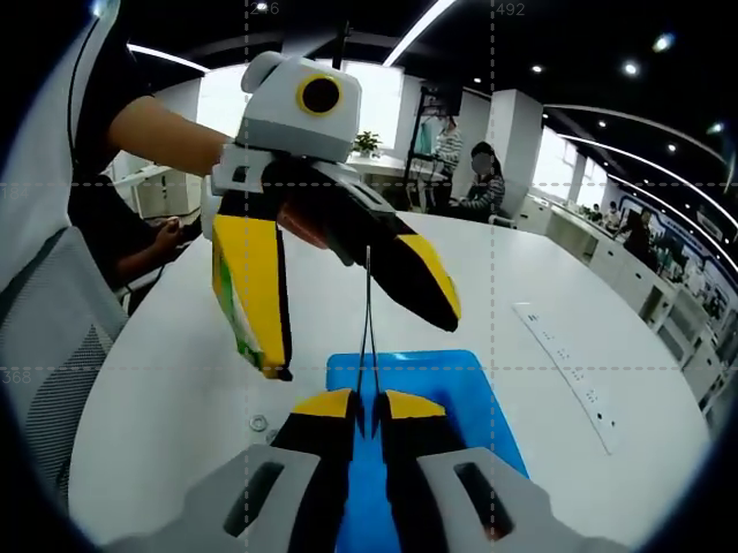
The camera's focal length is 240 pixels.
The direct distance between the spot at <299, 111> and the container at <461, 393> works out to 24.0 centimetres.
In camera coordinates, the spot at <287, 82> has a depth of 9.5 centimetres.
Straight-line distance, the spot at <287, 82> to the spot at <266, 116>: 2.4 centimetres.
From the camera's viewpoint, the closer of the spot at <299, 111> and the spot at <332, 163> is the spot at <299, 111>.
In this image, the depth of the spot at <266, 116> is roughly 10.3 centimetres.
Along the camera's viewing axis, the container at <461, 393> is 18.5 centimetres out.
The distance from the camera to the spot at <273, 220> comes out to 8.6 centimetres.
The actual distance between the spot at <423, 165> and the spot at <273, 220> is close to 218.5 centimetres.
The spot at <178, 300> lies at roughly 25.3 centimetres from the camera.
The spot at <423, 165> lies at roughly 195.3 centimetres from the camera.
